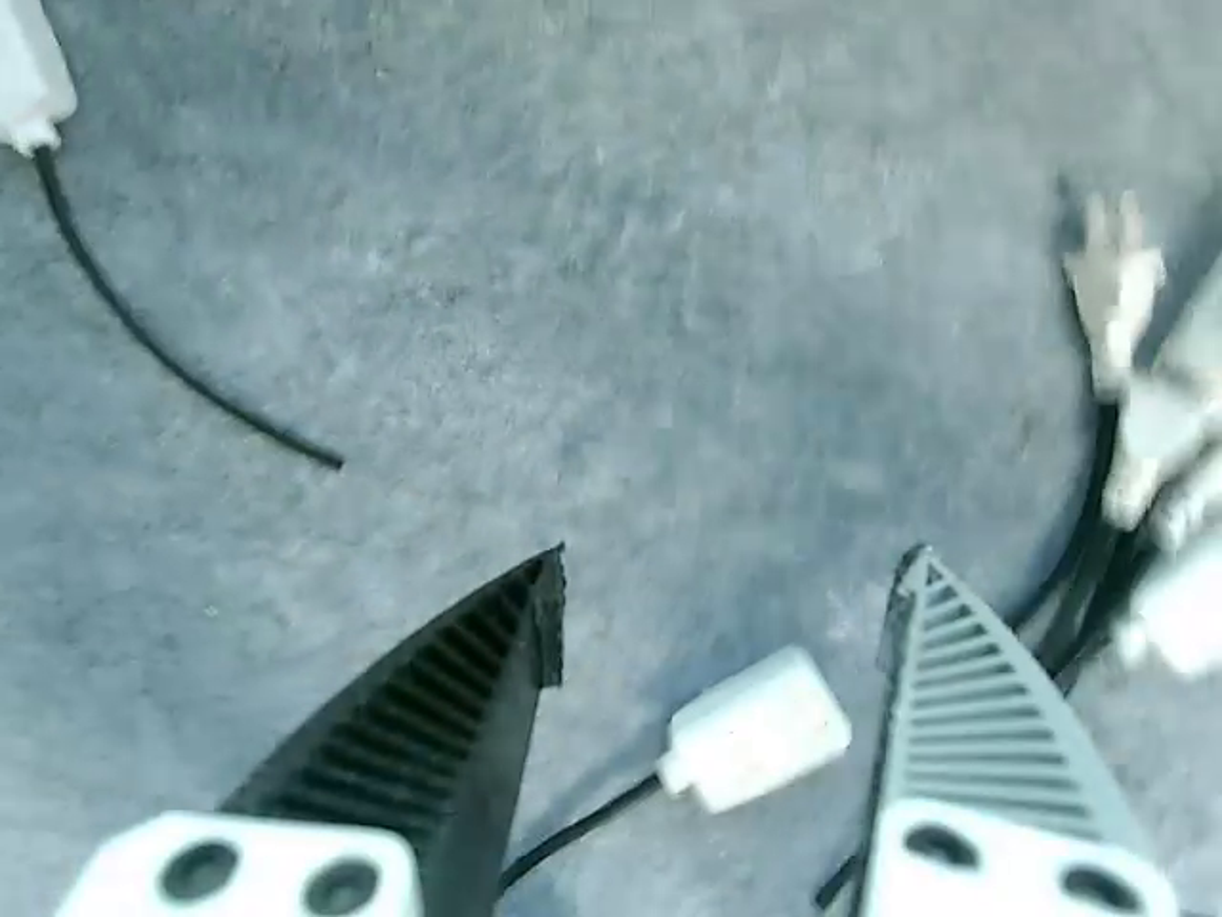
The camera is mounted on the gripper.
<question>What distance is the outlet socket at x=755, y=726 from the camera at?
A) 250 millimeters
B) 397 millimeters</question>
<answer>A)</answer>
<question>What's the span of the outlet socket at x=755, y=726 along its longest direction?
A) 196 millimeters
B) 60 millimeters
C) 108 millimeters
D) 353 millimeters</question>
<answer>B)</answer>
